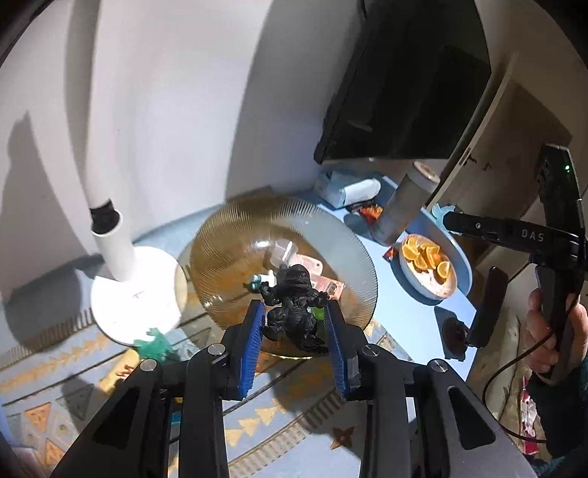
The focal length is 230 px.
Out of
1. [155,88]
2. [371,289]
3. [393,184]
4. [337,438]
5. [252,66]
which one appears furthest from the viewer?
[393,184]

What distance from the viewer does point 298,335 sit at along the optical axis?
11.4 centimetres

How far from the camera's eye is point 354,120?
0.306 metres

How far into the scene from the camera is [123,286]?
0.256m

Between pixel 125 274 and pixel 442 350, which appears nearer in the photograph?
pixel 125 274

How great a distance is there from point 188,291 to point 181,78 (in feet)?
0.951

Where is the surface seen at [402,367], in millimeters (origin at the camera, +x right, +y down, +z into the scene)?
(39, 46, 66)

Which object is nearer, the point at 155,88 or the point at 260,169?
the point at 155,88

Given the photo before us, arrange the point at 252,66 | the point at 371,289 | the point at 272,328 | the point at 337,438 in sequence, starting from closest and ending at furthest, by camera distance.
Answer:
1. the point at 272,328
2. the point at 337,438
3. the point at 252,66
4. the point at 371,289

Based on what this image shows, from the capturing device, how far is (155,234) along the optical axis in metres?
0.340

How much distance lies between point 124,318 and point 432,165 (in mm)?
1661

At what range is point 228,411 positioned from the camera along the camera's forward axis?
211 millimetres

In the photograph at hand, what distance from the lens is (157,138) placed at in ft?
0.789

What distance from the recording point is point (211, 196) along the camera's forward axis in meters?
0.382

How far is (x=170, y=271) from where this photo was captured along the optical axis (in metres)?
0.298

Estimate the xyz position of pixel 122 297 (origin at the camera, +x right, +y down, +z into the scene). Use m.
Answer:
(-0.237, 0.078, 0.245)

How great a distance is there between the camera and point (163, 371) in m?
0.062

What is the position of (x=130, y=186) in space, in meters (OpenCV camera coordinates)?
(-0.228, -0.075, 0.257)

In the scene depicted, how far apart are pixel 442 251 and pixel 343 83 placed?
0.471 m

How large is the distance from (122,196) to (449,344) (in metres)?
0.638

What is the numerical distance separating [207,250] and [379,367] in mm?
297

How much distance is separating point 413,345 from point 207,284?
366 mm

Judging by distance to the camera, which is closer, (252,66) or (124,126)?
(124,126)
